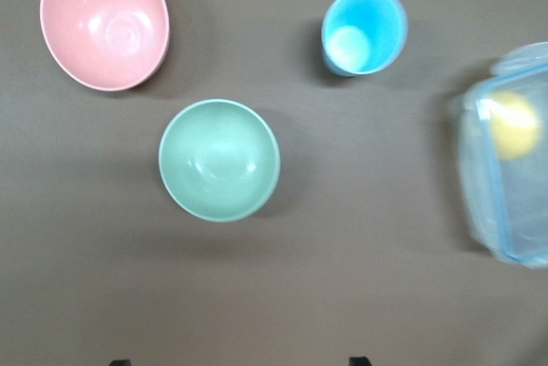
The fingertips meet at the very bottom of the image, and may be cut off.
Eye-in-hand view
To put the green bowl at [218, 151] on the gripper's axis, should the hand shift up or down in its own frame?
up
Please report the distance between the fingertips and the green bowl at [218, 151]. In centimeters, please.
33.2 cm
